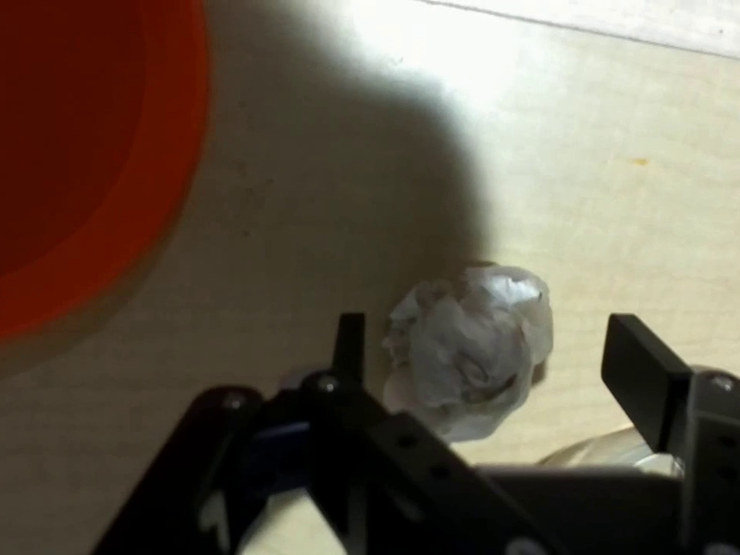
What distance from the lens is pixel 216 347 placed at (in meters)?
0.18

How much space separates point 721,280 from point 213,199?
0.18m

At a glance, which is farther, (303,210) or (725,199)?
(725,199)

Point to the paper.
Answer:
[472,355]

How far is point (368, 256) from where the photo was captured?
180mm

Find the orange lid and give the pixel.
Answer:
(30, 155)

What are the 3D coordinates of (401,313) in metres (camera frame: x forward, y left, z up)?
(0.182, -0.010, -0.012)

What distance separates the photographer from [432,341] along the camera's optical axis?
170 millimetres

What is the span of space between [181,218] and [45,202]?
35 mm

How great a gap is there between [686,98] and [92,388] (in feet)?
0.69

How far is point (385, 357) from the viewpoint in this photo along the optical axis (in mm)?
191

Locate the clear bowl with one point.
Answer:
(602,447)

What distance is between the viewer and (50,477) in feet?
0.59

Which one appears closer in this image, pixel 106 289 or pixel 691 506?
pixel 691 506

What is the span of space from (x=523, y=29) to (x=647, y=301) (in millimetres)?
106

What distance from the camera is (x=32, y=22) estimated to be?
0.14 metres

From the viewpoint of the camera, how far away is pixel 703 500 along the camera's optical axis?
77 mm

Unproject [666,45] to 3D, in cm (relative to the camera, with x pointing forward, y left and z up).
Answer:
(17.8, -9.4, 7.4)

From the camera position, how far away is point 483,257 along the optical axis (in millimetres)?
188
